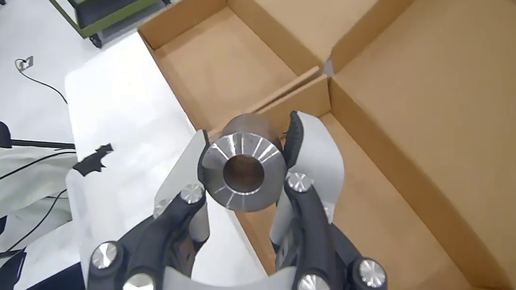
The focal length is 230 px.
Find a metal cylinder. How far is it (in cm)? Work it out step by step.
Pixel: (243, 167)
Endpoints: (203, 173), (282, 155)
Apparent span = sqrt((282 - 203)^2 + (173 - 155)^2) = 81 px
Real span ≈ 3.6 cm
Distance from the camera = focal length * real span / apparent span = 230 * 3.6 / 81 = 10.2 cm
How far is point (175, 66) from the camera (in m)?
0.493
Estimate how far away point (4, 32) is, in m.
1.917
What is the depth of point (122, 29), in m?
1.559
